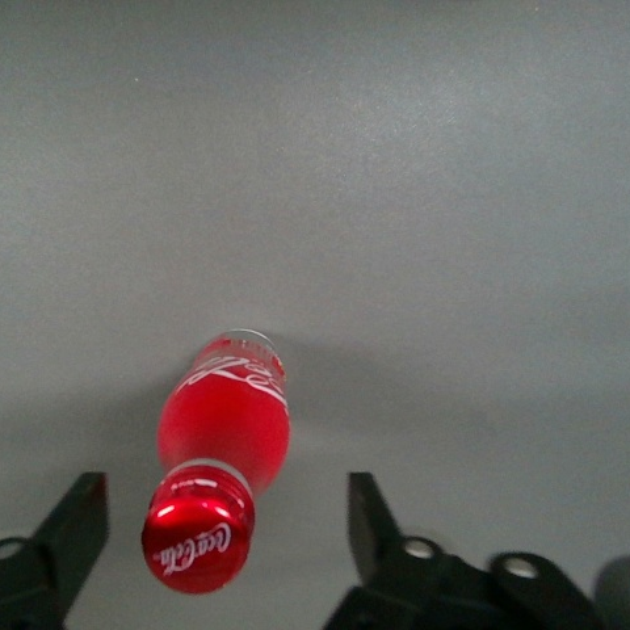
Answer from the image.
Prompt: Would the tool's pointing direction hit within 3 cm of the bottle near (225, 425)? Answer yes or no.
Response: Yes

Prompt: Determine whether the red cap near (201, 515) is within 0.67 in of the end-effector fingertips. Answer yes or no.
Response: No

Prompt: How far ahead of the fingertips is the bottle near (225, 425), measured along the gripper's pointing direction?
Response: Estimated 1.3 cm.

